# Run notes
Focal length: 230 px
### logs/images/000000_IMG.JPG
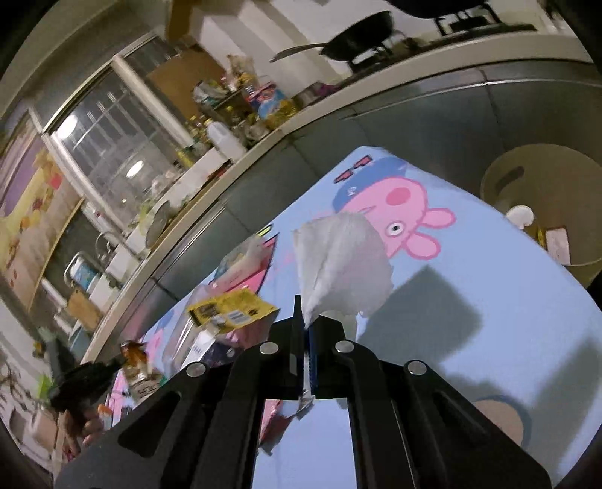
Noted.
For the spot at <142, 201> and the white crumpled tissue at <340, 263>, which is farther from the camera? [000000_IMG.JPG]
The spot at <142, 201>.
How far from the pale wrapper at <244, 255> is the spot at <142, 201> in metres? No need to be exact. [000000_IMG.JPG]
1.24 m.
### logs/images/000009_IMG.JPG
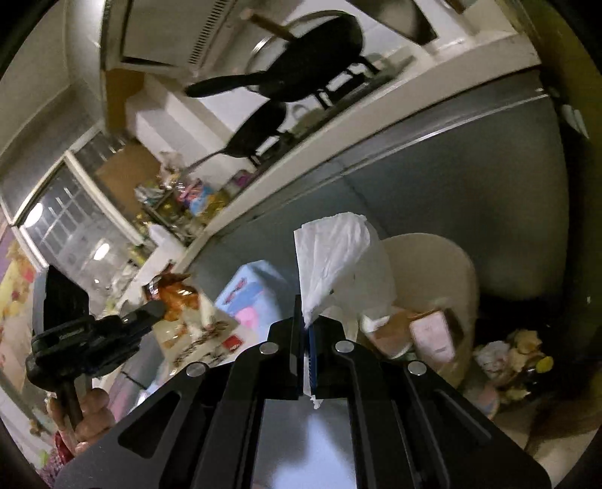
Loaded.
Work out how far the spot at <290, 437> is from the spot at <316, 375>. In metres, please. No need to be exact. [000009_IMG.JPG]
0.14 m.
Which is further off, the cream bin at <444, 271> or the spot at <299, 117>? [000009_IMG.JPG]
The spot at <299, 117>.
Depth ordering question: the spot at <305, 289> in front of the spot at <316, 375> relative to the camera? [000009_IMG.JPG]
No.
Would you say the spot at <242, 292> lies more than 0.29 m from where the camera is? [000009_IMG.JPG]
Yes.
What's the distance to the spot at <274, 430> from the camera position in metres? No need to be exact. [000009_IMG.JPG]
0.16 m.
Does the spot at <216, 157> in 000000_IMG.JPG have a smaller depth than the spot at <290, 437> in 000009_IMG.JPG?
No.
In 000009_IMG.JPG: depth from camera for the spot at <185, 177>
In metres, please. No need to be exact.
1.10 m.
